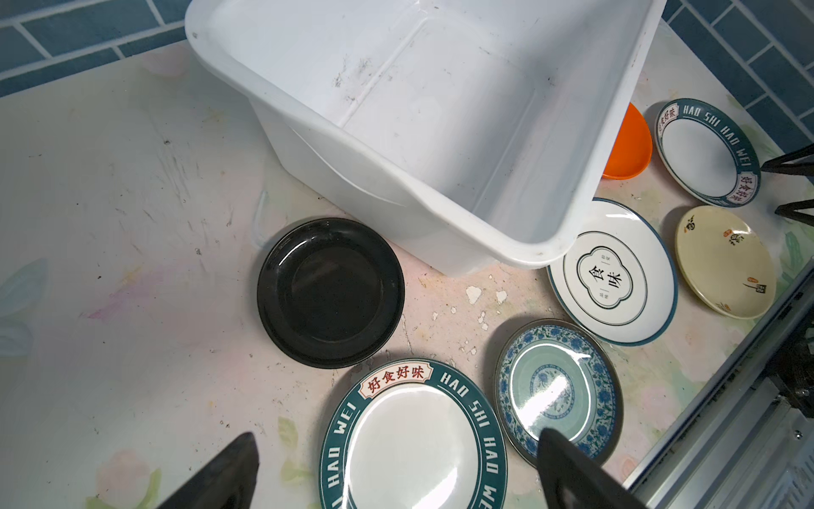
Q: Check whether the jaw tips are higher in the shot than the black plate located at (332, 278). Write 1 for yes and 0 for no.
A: 0
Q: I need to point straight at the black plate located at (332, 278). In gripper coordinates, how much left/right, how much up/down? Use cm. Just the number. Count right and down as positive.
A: [-6.5, 5.0]
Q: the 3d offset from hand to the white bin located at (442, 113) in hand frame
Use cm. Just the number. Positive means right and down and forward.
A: [6.9, -10.1, 38.0]
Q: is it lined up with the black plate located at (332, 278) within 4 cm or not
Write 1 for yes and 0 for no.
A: 0
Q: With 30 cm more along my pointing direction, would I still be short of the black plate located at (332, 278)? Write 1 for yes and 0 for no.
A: 0
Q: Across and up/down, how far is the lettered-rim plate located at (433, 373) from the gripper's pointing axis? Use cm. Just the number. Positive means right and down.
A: [4.2, 12.7]
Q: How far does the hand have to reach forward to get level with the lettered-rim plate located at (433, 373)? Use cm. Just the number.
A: 16.1
